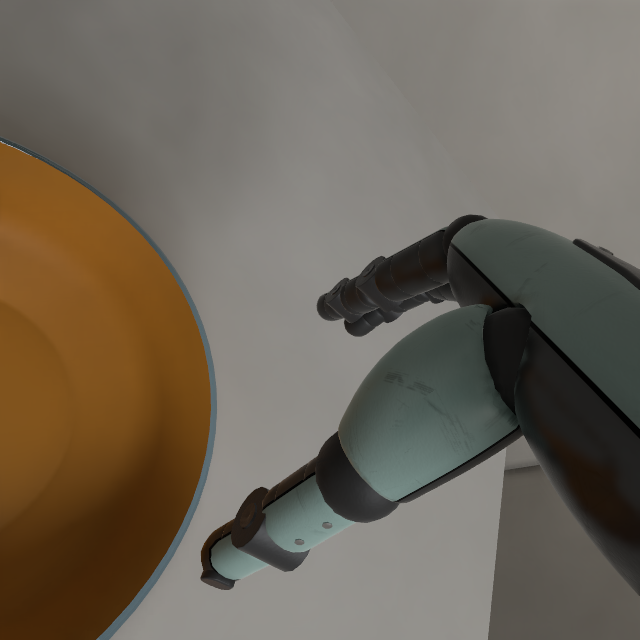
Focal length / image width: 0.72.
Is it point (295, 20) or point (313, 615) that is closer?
point (313, 615)

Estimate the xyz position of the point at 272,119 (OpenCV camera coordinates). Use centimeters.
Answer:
(-3.8, -16.0, 37.5)

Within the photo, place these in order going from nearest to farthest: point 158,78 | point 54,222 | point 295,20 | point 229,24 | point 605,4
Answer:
point 54,222 < point 158,78 < point 229,24 < point 295,20 < point 605,4

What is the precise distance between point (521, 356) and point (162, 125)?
0.952 feet

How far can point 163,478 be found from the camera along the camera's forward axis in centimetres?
18.7

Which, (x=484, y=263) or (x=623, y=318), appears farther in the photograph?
(x=484, y=263)

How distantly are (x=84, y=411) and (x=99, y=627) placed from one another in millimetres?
85

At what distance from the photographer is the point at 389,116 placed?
51.7cm

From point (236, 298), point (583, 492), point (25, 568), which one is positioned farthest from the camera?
point (236, 298)

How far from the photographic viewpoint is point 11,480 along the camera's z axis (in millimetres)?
176

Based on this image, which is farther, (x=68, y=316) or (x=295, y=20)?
(x=295, y=20)

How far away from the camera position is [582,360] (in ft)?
0.202

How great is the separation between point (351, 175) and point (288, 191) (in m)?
0.091

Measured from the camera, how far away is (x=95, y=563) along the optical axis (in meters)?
0.168

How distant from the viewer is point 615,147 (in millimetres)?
833

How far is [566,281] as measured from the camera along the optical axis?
0.073 metres

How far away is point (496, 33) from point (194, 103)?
682 mm

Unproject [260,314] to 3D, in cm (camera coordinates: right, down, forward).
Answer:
(-3.7, -0.3, 29.4)

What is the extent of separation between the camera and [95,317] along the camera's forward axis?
211 millimetres

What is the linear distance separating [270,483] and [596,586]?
49.18 inches

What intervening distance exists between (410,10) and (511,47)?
182 millimetres

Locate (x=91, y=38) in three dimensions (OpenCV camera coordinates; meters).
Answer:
(-0.139, -0.171, 0.285)

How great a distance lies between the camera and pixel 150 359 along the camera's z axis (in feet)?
0.692
